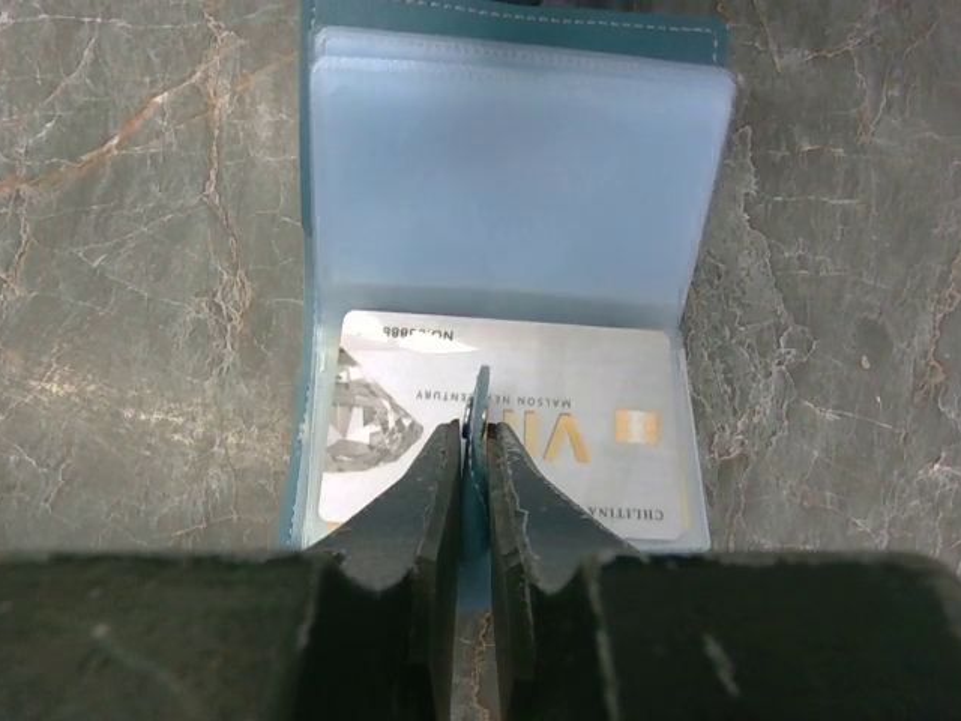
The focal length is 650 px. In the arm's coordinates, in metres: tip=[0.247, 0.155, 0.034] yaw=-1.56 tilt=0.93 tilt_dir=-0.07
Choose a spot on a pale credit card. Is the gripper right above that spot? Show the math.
Pale credit card: pixel (548, 373)
Going straight down, the gripper lands at: (473, 435)
Offset right in the image ≈ 0.019 m
Offset up in the image ≈ 0.015 m
Image right, in the arm's axes = (cos(yaw), sin(yaw)) = (cos(-1.56), sin(-1.56)) = (0.011, -1.000)
Image up, in the arm's axes = (-sin(yaw), cos(yaw)) = (1.000, 0.011)
Move = offset right × image right + offset up × image up = 0.019 × (0.011, -1.000) + 0.015 × (1.000, 0.011) = (0.015, -0.019) m
New position = tip + move = (0.247, 0.155) + (0.015, -0.019) = (0.262, 0.136) m
Distance to move = √(0.015² + (-0.019)²) = 0.024 m
Lined up (within 0.02 m)? 0.024 ≥ 0.02, so no
